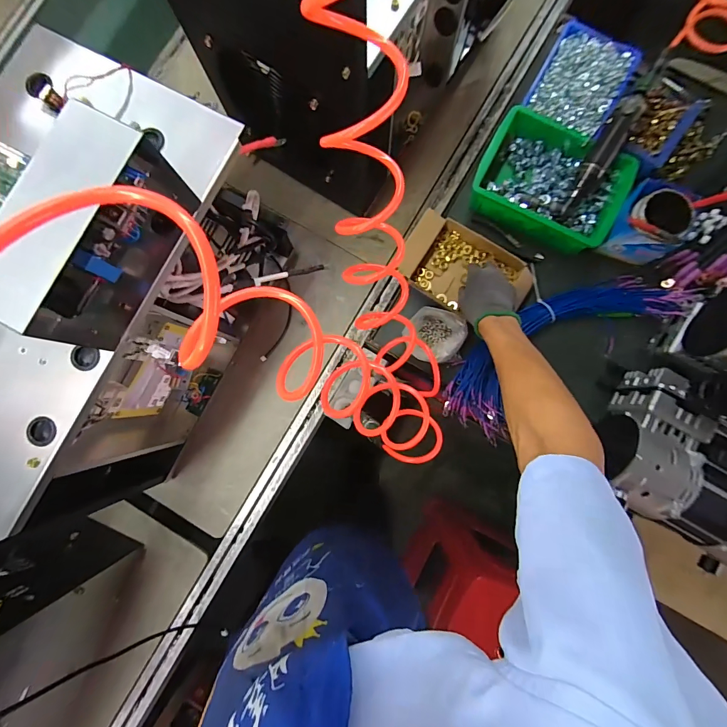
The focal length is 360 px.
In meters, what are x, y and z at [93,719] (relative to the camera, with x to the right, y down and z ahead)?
(-0.519, 0.684, 0.698)

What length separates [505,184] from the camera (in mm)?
686

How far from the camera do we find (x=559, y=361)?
70.6 cm

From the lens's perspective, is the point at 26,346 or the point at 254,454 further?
the point at 254,454

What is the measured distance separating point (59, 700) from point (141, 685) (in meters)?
0.13

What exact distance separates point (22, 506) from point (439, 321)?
62.3 centimetres

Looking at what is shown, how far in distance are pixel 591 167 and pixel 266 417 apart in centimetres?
72.4

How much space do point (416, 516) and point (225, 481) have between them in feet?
3.19

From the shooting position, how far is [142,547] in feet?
2.24

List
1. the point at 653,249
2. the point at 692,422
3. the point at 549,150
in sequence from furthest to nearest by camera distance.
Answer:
the point at 549,150 > the point at 653,249 > the point at 692,422

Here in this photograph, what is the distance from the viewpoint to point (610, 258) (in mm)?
707

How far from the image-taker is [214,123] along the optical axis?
40.7 centimetres

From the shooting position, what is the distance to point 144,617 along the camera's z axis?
0.70 meters

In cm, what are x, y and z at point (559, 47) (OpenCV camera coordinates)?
(35.4, -57.0, 65.4)

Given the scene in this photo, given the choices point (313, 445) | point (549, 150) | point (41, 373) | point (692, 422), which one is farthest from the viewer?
point (313, 445)

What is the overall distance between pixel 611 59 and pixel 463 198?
1.087 feet

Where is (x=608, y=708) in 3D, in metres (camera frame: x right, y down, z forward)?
(0.104, 0.147, 0.154)

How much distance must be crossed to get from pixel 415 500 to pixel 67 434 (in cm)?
129.5

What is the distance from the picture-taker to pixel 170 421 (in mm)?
688

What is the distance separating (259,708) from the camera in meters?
0.32

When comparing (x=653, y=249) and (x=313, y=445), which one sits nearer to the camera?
(x=653, y=249)

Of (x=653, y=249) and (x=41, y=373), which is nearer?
(x=41, y=373)

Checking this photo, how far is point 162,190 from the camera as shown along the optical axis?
406mm
